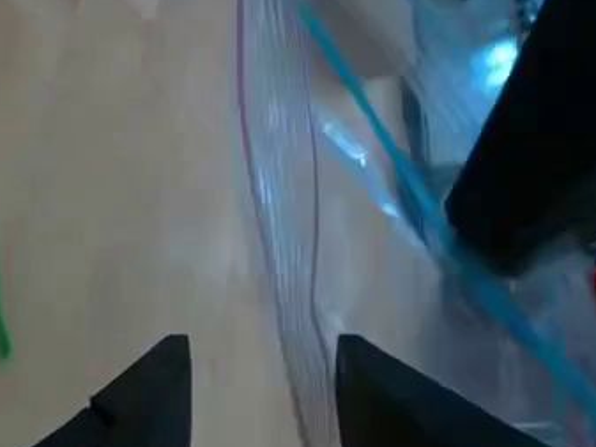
Comparing point (137,99) with point (52,331), the nearer to the camera is point (52,331).
Comparing point (161,76) with point (374,165), the nearer to the camera is point (161,76).
Comparing point (195,274) with point (320,371), the nearer to the camera is point (195,274).
The distance from the camera to point (524,198) comes out to nine centimetres.
The direct distance between point (137,99) and point (161,76) works out to three centimetres.
The estimated distance from point (374,165) to point (52,331) is thirty-three centimetres.
